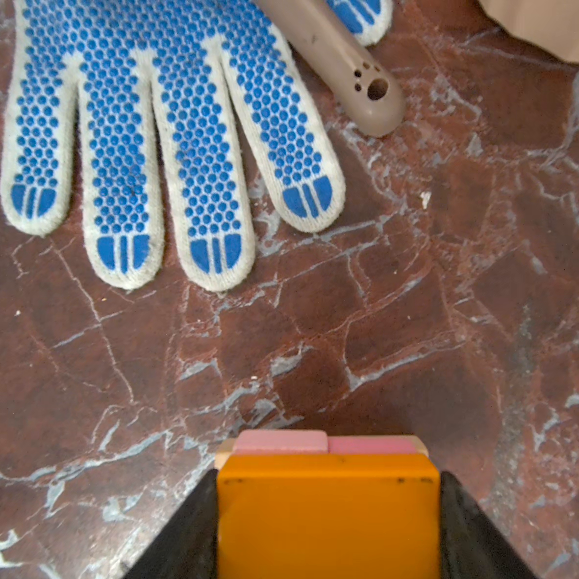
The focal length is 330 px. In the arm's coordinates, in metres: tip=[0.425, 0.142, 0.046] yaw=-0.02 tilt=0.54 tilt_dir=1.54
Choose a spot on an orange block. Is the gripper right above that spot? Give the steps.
Orange block: at (325, 519)
Spot straight below the gripper: (321, 486)
Error right in the picture ~ 0.001 m
Error up in the picture ~ -0.004 m
Picture right, in the arm's axes = (cos(yaw), sin(yaw)) = (cos(-0.02), sin(-0.02)) = (1.000, -0.020)
Picture up, in the arm's axes = (-sin(yaw), cos(yaw)) = (0.020, 1.000)
Move = error right * picture right + error up * picture up = 0.001 * (1.000, -0.020) + (-0.004) * (0.020, 1.000) = (0.001, -0.004) m
Goal = tip + move = (0.425, 0.142) + (0.001, -0.004) = (0.426, 0.138) m
Distance to move = sqrt(0.001**2 + (-0.004)**2) = 0.004 m
Lined up (within 0.02 m)? 0.004 < 0.02, so yes
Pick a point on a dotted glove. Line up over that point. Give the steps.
Dotted glove: at (152, 64)
Spot straight below the gripper: (321, 486)
Error right in the picture ~ -0.065 m
Error up in the picture ~ 0.138 m
Picture right, in the arm's axes = (cos(yaw), sin(yaw)) = (cos(-0.02), sin(-0.02)) = (1.000, -0.020)
Picture up, in the arm's axes = (-sin(yaw), cos(yaw)) = (0.020, 1.000)
Move = error right * picture right + error up * picture up = -0.065 * (1.000, -0.020) + 0.138 * (0.020, 1.000) = (-0.062, 0.139) m
Goal = tip + move = (0.425, 0.142) + (-0.062, 0.139) = (0.363, 0.281) m
Distance to move = sqrt((-0.062)**2 + 0.139**2) = 0.152 m
Lined up already (within 0.02 m)? 0.152 >= 0.02, so no
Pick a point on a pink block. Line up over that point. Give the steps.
Pink block: at (256, 442)
Spot straight below the gripper: (321, 486)
Error right in the picture ~ -0.020 m
Error up in the picture ~ 0.009 m
Picture right, in the arm's axes = (cos(yaw), sin(yaw)) = (cos(-0.02), sin(-0.02)) = (1.000, -0.020)
Picture up, in the arm's axes = (-sin(yaw), cos(yaw)) = (0.020, 1.000)
Move = error right * picture right + error up * picture up = -0.020 * (1.000, -0.020) + 0.009 * (0.020, 1.000) = (-0.020, 0.009) m
Goal = tip + move = (0.425, 0.142) + (-0.020, 0.009) = (0.405, 0.151) m
Distance to move = sqrt((-0.020)**2 + 0.009**2) = 0.022 m
Lined up already (within 0.02 m)? 0.022 >= 0.02, so no
